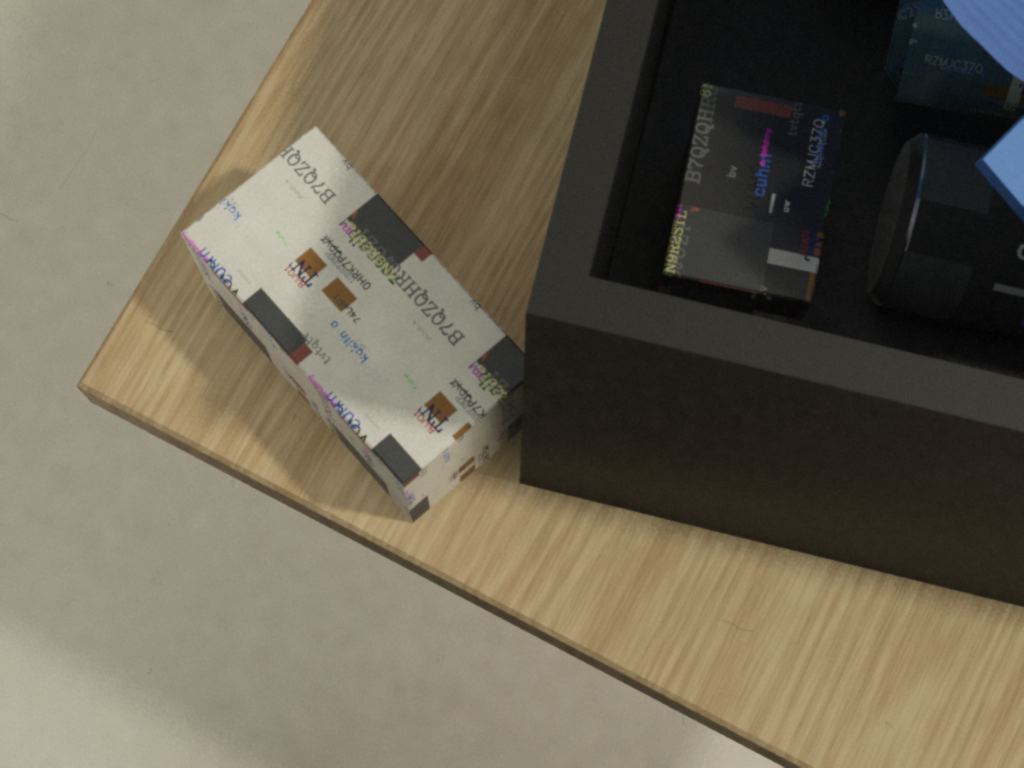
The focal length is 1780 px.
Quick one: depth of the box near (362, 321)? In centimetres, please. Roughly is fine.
62 cm.
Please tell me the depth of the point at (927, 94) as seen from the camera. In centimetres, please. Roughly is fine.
65 cm.
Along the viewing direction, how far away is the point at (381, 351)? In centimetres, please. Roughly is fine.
62 cm.
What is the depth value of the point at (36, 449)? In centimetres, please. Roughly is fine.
137 cm.
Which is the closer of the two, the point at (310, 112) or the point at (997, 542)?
The point at (997, 542).
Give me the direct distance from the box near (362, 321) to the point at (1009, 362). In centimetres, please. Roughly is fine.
25 cm.
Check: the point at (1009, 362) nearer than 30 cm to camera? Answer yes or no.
No.
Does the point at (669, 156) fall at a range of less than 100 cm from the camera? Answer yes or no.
Yes.
